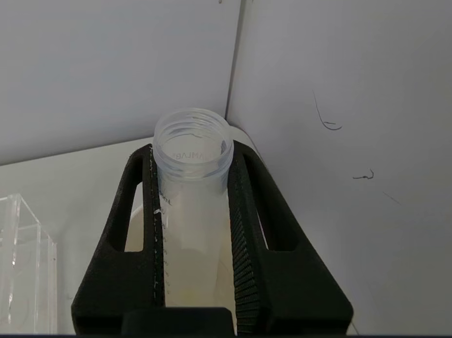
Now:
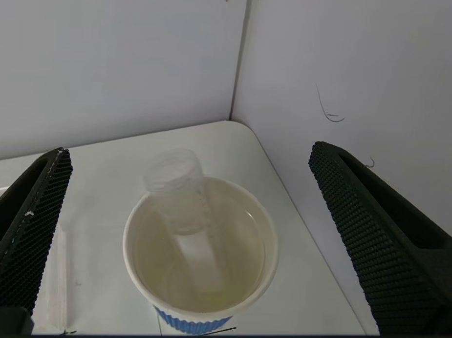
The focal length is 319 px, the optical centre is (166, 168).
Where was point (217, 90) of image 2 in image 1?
[212, 94]
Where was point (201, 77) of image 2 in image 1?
[195, 81]
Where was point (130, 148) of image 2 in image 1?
[123, 154]
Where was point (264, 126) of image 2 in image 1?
[260, 131]
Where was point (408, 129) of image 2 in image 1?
[408, 141]
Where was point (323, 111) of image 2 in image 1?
[320, 119]
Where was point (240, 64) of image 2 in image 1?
[235, 67]
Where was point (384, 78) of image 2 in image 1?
[383, 87]
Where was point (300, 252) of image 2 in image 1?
hidden
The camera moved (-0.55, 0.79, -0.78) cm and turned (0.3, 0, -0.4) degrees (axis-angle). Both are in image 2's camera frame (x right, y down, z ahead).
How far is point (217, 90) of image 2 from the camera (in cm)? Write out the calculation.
Same point in image 1: (212, 94)
Lens distortion: small
Corrected for the turn = (212, 94) rotated by (-0.3, 0, 0.4) degrees = (212, 96)
Disparity in y = 96 - 90 = 6 px, too small to triangulate
Estimated depth: about 33.5 cm
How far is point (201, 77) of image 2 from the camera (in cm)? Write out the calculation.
Same point in image 1: (195, 81)
Lens distortion: small
Corrected for the turn = (195, 81) rotated by (-0.3, 0, 0.4) degrees = (196, 83)
Disparity in y = 83 - 77 = 6 px, too small to triangulate
Estimated depth: about 31.9 cm
